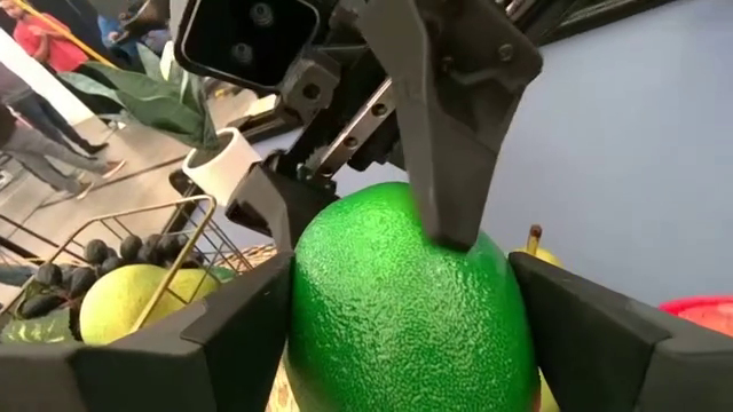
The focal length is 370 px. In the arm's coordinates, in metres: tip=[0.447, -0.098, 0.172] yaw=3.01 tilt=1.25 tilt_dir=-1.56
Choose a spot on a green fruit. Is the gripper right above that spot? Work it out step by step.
Green fruit: pixel (410, 341)
Where the gripper would land: (403, 274)
Offset right in the image ≈ 0.005 m
Offset up in the image ≈ -0.031 m
Image right, in the arm's axes = (cos(yaw), sin(yaw)) = (cos(3.01), sin(3.01)) = (-0.991, 0.131)
Image up, in the arm's axes = (-sin(yaw), cos(yaw)) = (-0.131, -0.991)
Move = offset right * image right + offset up * image up = 0.005 * (-0.991, 0.131) + (-0.031) * (-0.131, -0.991) = (-0.001, 0.031) m
Goal = tip + move = (0.447, -0.098) + (-0.001, 0.031) = (0.446, -0.067) m
Distance to move = sqrt((-0.001)^2 + 0.031^2) = 0.031 m
Lined up (within 0.02 m)? 0.031 >= 0.02, so no
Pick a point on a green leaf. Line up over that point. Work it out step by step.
Green leaf: pixel (44, 330)
Where the gripper would land: (403, 274)
Offset right in the image ≈ -0.283 m
Offset up in the image ≈ 0.073 m, ignoring height (the point only appears below the landing spot because of the viewpoint)
Image right, in the arm's axes = (cos(yaw), sin(yaw)) = (cos(3.01), sin(3.01)) = (-0.991, 0.131)
Image up, in the arm's axes = (-sin(yaw), cos(yaw)) = (-0.131, -0.991)
Move = offset right * image right + offset up * image up = -0.283 * (-0.991, 0.131) + 0.073 * (-0.131, -0.991) = (0.271, -0.109) m
Goal = tip + move = (0.447, -0.098) + (0.271, -0.109) = (0.718, -0.207) m
Distance to move = sqrt(0.271^2 + (-0.109)^2) = 0.292 m
Lined up already (within 0.02 m)? 0.292 >= 0.02, so no
